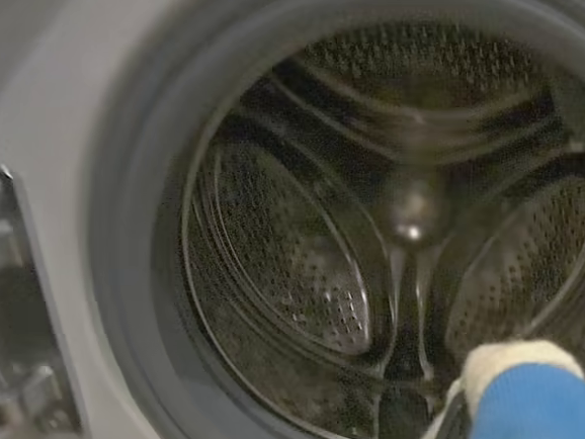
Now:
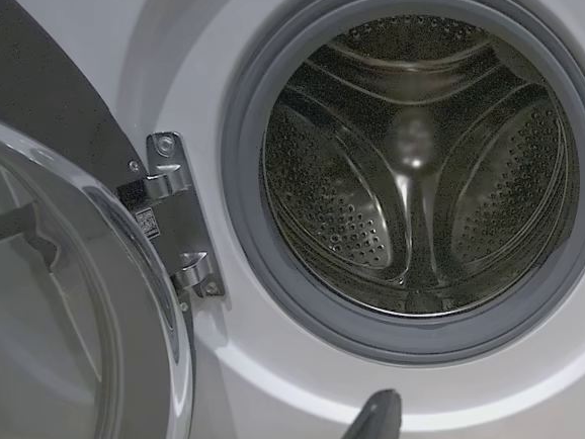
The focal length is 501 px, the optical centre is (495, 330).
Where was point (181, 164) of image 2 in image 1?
[13, 224]
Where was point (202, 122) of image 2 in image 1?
[59, 156]
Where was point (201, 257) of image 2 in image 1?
[42, 375]
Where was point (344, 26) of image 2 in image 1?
[323, 26]
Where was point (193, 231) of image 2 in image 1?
[31, 331]
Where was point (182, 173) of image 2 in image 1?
[14, 239]
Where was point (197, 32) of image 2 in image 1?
[61, 3]
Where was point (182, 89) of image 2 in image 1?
[27, 97]
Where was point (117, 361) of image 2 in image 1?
out of view
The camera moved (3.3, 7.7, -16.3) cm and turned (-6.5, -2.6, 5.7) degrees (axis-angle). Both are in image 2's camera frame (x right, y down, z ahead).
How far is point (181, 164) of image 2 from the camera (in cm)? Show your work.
Match in image 1: (13, 224)
Lens distortion: too large to triangulate
Depth ≈ 38.2 cm
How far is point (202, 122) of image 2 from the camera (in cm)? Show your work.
Match in image 1: (59, 156)
Lens distortion: too large to triangulate
Depth ≈ 37.4 cm
